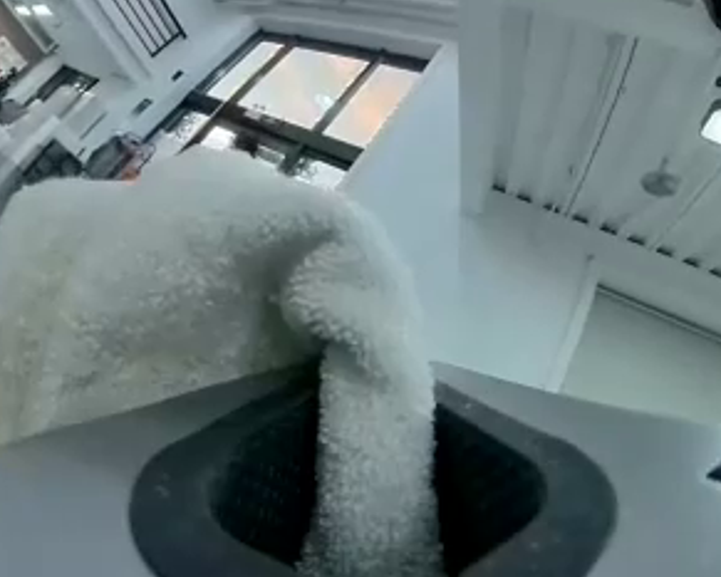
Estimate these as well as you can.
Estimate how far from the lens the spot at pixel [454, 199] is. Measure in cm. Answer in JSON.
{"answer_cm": 284.9}

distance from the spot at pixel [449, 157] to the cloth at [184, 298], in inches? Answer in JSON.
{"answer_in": 125.2}

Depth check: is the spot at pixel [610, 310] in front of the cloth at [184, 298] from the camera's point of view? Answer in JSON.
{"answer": false}

